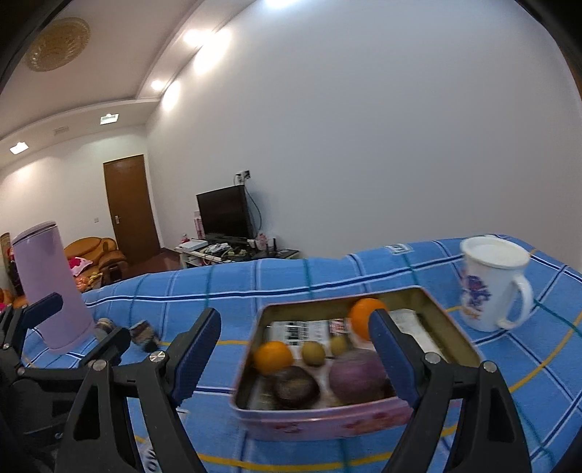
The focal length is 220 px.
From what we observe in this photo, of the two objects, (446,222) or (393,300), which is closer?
(393,300)

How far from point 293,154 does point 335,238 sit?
0.642 m

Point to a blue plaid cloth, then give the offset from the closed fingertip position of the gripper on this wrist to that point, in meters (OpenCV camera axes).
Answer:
(226, 287), offset (-0.105, 0.021, 0.203)

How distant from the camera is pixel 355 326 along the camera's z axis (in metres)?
0.233

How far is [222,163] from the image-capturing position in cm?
197.4

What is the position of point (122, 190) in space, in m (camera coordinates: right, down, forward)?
(-3.272, -1.170, 3.259)

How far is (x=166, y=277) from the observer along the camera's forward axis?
1.191 feet

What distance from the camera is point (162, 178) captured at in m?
3.134

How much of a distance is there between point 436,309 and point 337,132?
49.59 inches

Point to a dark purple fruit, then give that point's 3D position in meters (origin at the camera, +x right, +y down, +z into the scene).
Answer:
[295,386], at (0.002, 0.114, 0.163)

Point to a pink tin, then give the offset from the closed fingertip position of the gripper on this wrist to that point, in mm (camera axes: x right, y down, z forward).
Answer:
(320, 418), offset (17, 77, -10)

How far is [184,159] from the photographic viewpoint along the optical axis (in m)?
2.458

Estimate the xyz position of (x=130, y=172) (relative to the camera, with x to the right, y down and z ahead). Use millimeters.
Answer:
(-3188, -1532, 3316)

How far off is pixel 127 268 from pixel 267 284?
132.49 inches

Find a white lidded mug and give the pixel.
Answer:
(491, 287)

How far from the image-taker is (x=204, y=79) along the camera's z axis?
5.840 feet

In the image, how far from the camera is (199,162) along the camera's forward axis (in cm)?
223.7

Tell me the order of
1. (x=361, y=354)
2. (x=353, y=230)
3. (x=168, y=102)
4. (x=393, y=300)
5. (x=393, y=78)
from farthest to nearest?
(x=168, y=102), (x=353, y=230), (x=393, y=78), (x=393, y=300), (x=361, y=354)

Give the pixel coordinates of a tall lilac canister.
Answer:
(49,284)

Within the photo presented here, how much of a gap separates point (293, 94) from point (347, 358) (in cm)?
160.8

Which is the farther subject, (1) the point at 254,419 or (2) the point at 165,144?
(2) the point at 165,144

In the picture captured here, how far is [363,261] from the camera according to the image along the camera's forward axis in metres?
0.326
